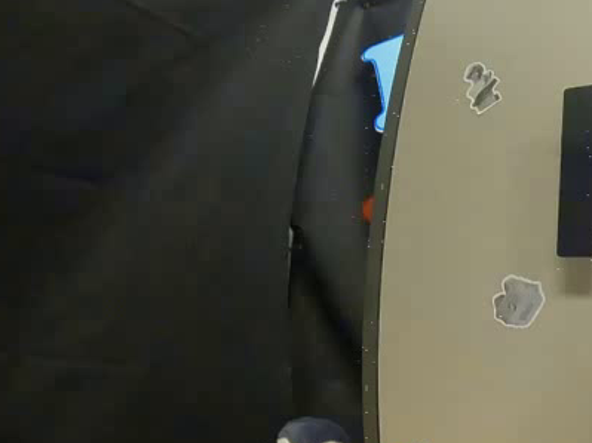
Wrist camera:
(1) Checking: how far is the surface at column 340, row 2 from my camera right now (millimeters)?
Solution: 1457 mm
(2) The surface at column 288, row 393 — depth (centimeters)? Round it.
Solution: 133 cm
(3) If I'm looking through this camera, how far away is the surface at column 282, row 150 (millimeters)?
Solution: 1361 mm
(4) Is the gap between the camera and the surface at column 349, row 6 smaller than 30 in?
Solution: No
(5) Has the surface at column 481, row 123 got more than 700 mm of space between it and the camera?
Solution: No
